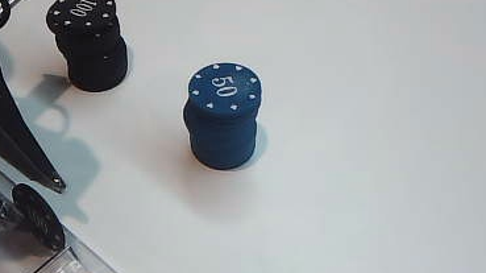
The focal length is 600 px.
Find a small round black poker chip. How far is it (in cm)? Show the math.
Position in the image: (33, 207)
Edge pixels: (18, 185), (61, 250)
Size in pixels = √((61 - 18)² + (250 - 185)²) = 78 px
Actual size ≈ 3.8 cm
Distance = focal length · actual size / size in pixels = 600 · 3.8 / 78 = 29.2 cm
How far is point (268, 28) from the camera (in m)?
0.435
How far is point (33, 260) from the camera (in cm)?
30.6
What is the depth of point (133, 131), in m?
0.366
